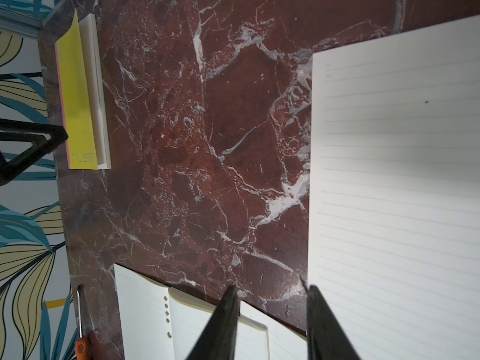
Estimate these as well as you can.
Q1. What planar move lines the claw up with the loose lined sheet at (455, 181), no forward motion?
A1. Approximately 0.104 meters to the right and 0.027 meters up.

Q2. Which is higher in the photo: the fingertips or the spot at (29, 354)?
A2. The fingertips are higher in the photo.

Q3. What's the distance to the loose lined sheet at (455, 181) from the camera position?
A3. Around 0.125 meters.

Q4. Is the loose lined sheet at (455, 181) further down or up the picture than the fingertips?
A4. The loose lined sheet at (455, 181) is further up in the picture.

